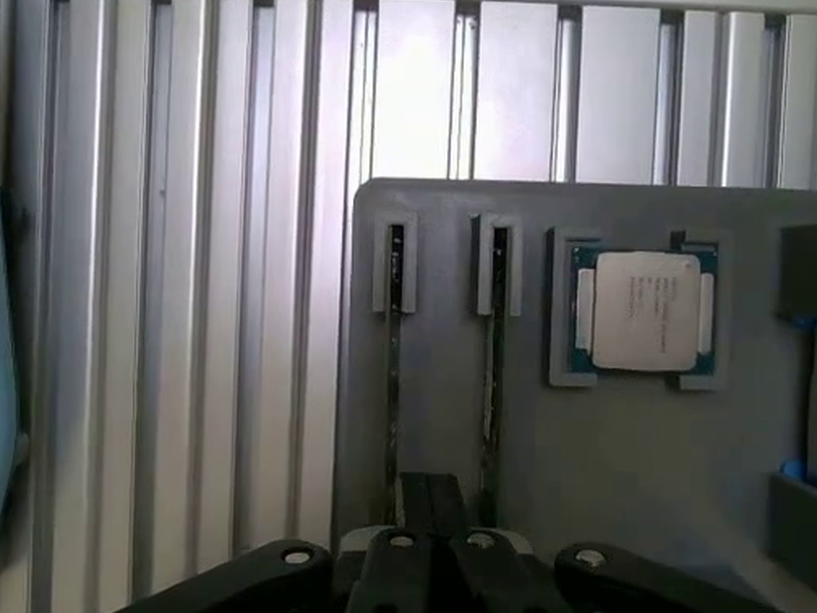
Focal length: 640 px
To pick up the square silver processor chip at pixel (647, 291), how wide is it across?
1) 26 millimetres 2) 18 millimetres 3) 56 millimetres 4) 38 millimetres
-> 4)
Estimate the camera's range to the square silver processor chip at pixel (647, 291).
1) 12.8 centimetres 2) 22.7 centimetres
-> 2)
